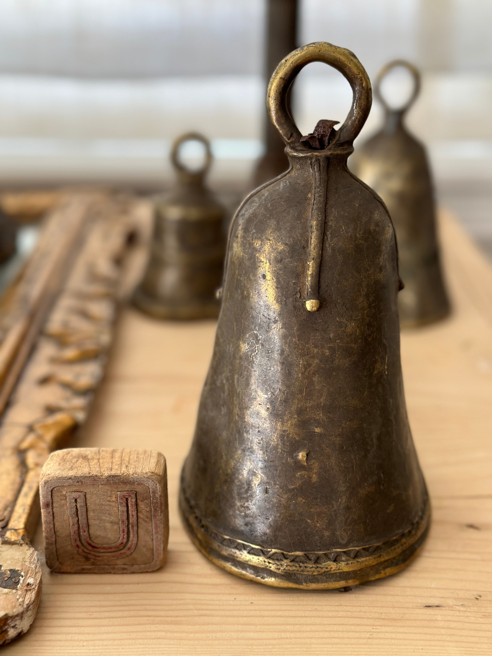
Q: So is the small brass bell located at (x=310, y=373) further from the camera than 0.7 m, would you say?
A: no
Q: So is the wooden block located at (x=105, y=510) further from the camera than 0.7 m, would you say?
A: no
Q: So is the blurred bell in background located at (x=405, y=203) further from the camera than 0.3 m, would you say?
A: yes
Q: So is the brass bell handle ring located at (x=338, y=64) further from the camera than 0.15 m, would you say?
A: yes
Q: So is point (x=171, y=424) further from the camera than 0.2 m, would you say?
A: yes
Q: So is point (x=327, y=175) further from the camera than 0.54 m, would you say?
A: no
